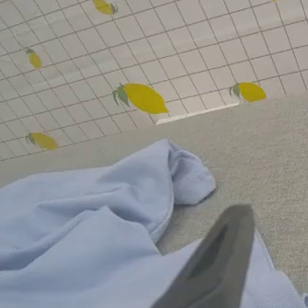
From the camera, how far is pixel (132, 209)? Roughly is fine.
0.32 metres

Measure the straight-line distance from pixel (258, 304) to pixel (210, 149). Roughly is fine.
0.22 metres

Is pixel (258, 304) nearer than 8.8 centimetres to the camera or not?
Nope

